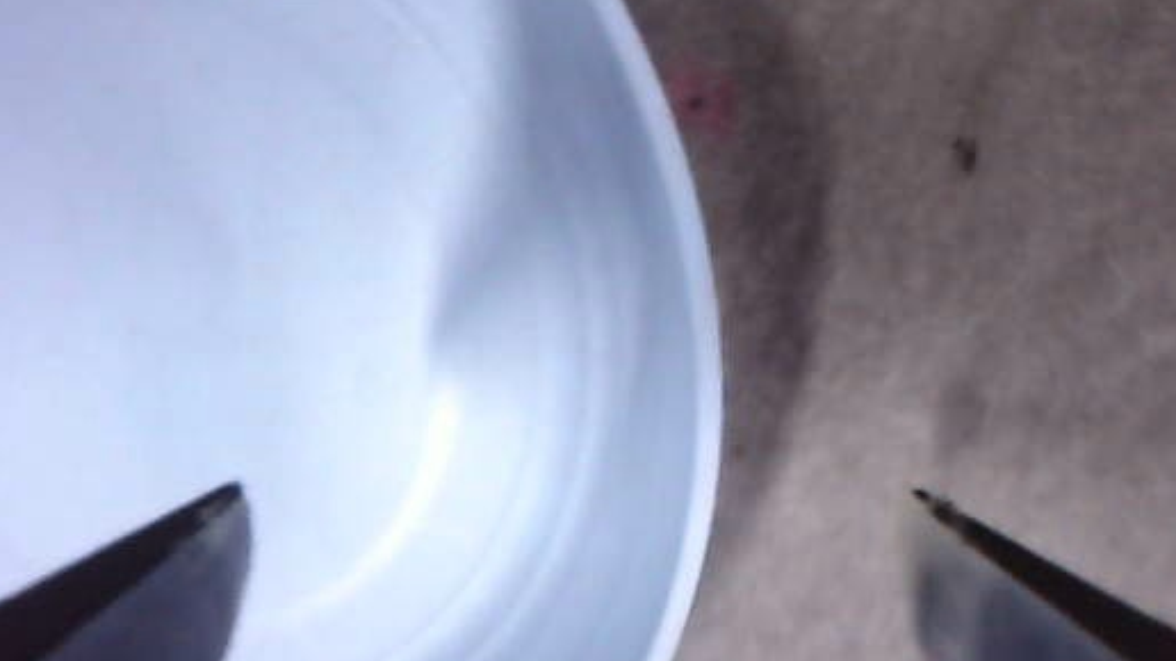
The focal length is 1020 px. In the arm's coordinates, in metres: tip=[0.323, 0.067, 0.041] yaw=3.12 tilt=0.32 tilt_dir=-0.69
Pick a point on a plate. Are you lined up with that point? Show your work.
Plate: pixel (267, 167)
Going straight down, the gripper lands at: (636, 448)
Gap right in the image ≈ -0.061 m
Gap up in the image ≈ 0.043 m
Image right, in the arm's axes = (cos(yaw), sin(yaw)) = (cos(3.12), sin(3.12)) = (-1.000, 0.022)
Image up, in the arm's axes = (-sin(yaw), cos(yaw)) = (-0.022, -1.000)
Move = gap right × image right + gap up × image up = -0.061 × (-1.000, 0.022) + 0.043 × (-0.022, -1.000) = (0.060, -0.044) m
Goal = tip + move = (0.323, 0.067) + (0.060, -0.044) = (0.383, 0.023) m
Length of the move = √(0.060² + (-0.044)²) = 0.074 m
Lined up (within 0.02 m)? 0.074 ≥ 0.02, so no
